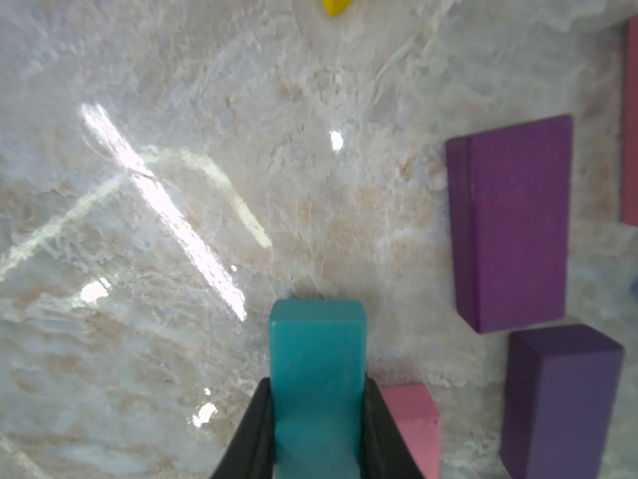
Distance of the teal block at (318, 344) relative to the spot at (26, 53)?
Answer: 117 mm.
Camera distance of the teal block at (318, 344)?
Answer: 80 mm.
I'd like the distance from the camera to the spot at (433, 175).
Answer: 90 mm.
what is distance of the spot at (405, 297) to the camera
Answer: 101 mm.
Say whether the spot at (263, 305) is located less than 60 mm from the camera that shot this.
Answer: No.
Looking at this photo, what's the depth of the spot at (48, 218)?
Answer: 91 mm.
